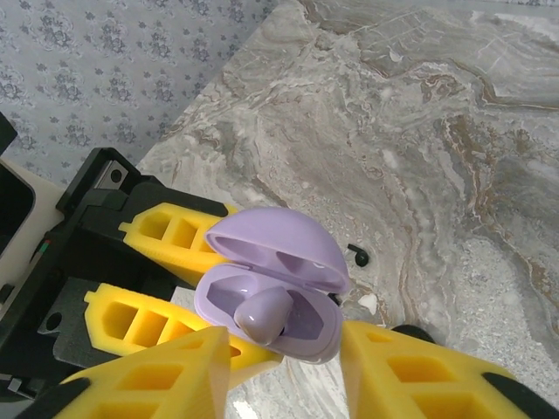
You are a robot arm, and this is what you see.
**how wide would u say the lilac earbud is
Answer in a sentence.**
The estimated width of the lilac earbud is 17mm.

